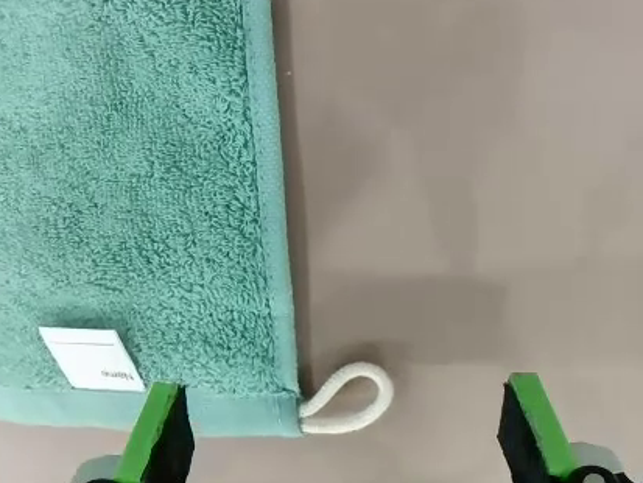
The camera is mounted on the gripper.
Depth estimate for the white sewn label near (92, 356), please.
[a] 5.6cm [b] 12.3cm [c] 18.2cm [d] 8.3cm
c
Is the spot at (125, 469) less than 5cm away from where the picture was taken?
[a] Yes [b] No
b
In three-dimensional space, how far apart are the white sewn label near (92, 356) and the spot at (295, 296)?
[a] 7.7cm [b] 4.6cm
a
Work out whether the spot at (375, 384) or the spot at (447, 178) is the more distant one.
[a] the spot at (375, 384) [b] the spot at (447, 178)
a
